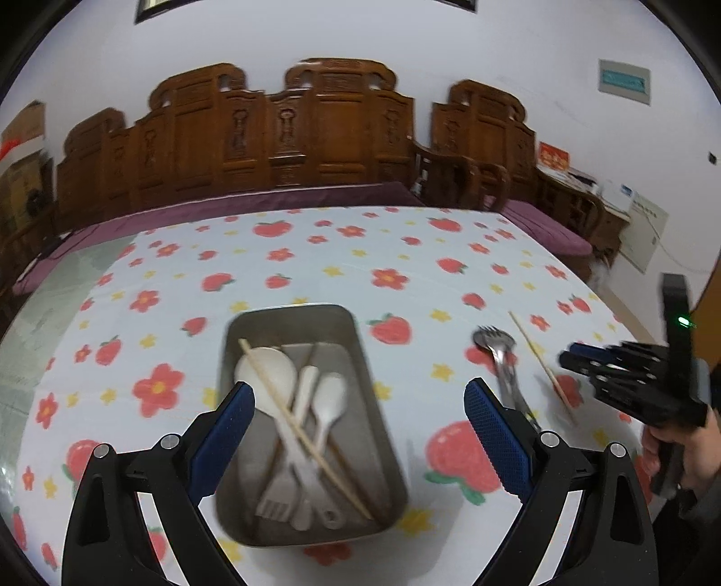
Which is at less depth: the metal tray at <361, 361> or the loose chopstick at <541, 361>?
the metal tray
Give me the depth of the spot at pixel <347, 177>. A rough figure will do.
approximately 116 centimetres
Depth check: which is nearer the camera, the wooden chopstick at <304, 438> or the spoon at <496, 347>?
the wooden chopstick
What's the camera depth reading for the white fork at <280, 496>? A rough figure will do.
approximately 17 centimetres
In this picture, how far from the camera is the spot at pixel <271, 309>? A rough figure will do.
approximately 26 centimetres
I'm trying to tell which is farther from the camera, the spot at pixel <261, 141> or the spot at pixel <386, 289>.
the spot at pixel <261, 141>
